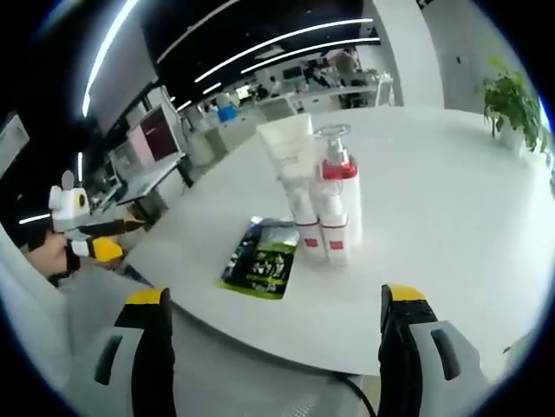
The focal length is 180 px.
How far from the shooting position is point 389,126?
0.559 m

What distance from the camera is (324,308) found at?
19.2cm

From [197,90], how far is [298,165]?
16.298 ft

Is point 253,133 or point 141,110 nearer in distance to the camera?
point 141,110

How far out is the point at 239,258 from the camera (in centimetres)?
30.4

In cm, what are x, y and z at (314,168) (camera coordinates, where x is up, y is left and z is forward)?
(4.5, -4.4, 19.9)

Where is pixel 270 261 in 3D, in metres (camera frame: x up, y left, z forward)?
(-0.079, 0.007, 0.277)

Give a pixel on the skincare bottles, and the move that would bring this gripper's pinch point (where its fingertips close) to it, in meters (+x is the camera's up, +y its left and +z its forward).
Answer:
(325, 204), offset (0.060, -0.038, 0.047)

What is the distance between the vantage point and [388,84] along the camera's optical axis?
4.109 feet

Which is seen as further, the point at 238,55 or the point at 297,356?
the point at 238,55

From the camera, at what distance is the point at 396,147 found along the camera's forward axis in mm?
423

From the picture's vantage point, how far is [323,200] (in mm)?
174

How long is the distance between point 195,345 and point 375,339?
0.235 meters

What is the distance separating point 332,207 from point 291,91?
169.44 inches

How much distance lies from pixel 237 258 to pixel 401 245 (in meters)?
0.264

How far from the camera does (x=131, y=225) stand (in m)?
0.279

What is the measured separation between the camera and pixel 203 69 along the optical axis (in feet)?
10.641

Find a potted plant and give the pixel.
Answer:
[512, 104]

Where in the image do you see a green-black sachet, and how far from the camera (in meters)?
[260, 258], 0.288 meters

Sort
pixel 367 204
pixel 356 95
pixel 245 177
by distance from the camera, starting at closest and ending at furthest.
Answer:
pixel 367 204, pixel 245 177, pixel 356 95
